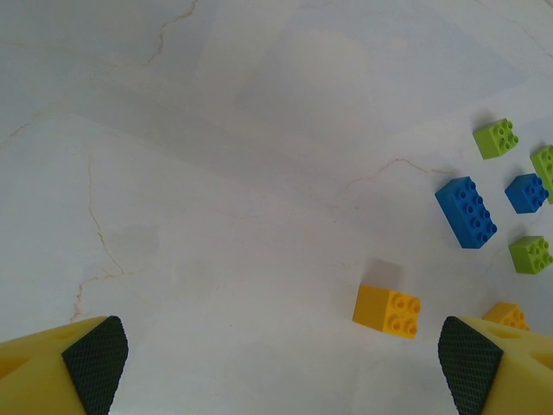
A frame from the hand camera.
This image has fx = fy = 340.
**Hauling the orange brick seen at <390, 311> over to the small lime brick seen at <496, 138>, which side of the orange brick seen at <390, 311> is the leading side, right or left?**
right

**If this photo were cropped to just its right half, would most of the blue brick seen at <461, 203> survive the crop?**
yes

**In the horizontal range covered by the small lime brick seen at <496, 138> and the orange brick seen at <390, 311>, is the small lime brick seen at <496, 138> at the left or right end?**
right

